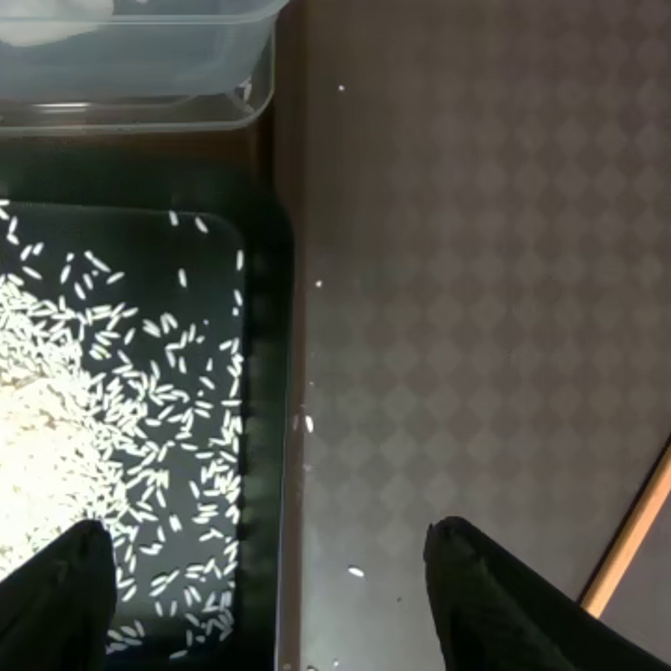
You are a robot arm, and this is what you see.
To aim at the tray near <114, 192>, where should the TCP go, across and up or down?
Roughly 52 mm to the left and 24 mm up.

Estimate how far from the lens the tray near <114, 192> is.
It's about 211 mm away.

